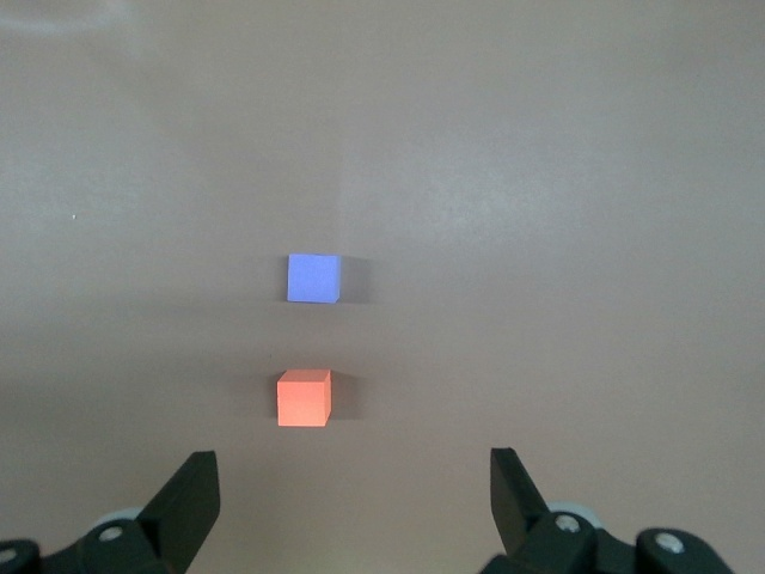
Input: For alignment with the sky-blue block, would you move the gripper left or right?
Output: My answer: left.
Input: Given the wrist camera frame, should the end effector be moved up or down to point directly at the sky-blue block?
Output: Nudge it up.
